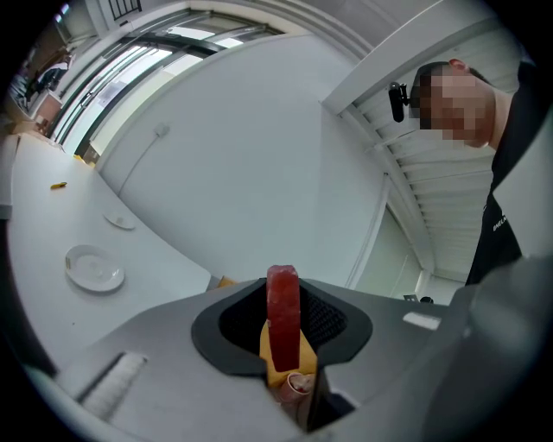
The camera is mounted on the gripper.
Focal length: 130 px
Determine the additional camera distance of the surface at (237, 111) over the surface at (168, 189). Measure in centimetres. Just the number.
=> 11.0
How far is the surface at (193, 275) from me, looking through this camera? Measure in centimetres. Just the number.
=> 45.2
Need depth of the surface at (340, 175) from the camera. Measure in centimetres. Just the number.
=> 104.7
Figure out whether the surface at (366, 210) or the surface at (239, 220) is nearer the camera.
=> surface at (239, 220)
